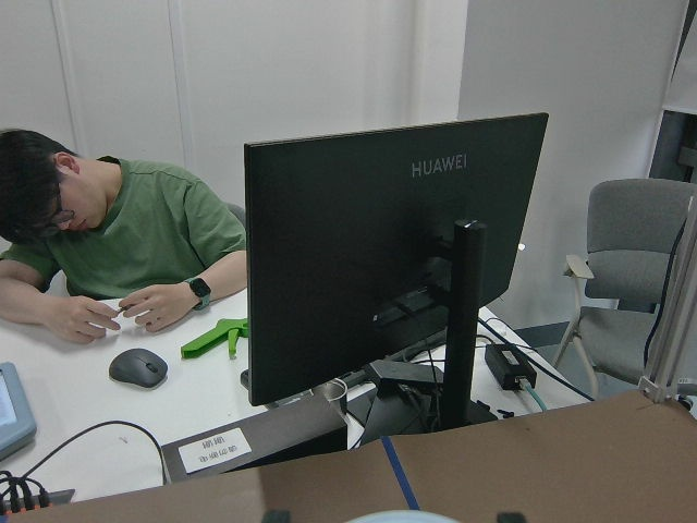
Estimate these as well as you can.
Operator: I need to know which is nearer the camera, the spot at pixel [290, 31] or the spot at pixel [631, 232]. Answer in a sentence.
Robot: Of the spot at pixel [290, 31] and the spot at pixel [631, 232], the lower depth value goes to the spot at pixel [631, 232].
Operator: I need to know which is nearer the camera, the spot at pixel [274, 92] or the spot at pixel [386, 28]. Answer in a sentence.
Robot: Of the spot at pixel [274, 92] and the spot at pixel [386, 28], the lower depth value goes to the spot at pixel [386, 28].
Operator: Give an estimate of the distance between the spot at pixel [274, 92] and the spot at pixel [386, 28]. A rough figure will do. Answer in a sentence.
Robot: From the spot at pixel [274, 92] to the spot at pixel [386, 28] it is 2 feet.
